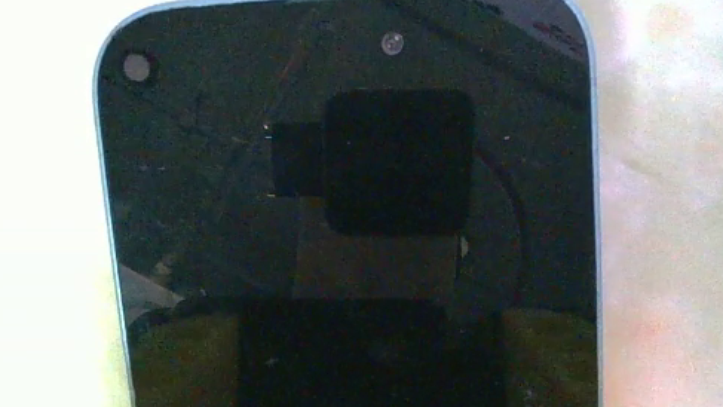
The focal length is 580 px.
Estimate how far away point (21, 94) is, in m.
0.090
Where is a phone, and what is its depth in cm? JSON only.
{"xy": [351, 186], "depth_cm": 8.0}
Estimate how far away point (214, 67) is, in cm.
7.9
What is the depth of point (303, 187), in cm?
8.1
